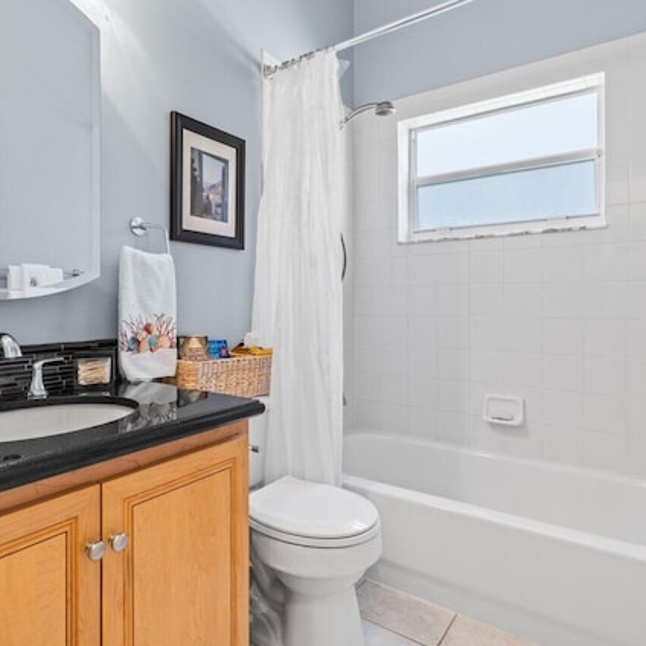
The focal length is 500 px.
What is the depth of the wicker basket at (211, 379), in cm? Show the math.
Endpoints: (164, 379), (271, 379)
Real size: about 36.9 cm
Size in the image = 271 - 164 = 107 px
Distance from the camera = focal length * real size / size in the image = 500 * 36.9 / 107 = 172.4 cm
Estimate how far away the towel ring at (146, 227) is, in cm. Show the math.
Endpoints: (129, 220), (170, 243)
Real size: about 15.6 cm
Size in the image = sqrt((170 - 129)^2 + (243 - 220)^2) = 47 px
Distance from the camera = focal length * real size / size in the image = 500 * 15.6 / 47 = 166.0 cm
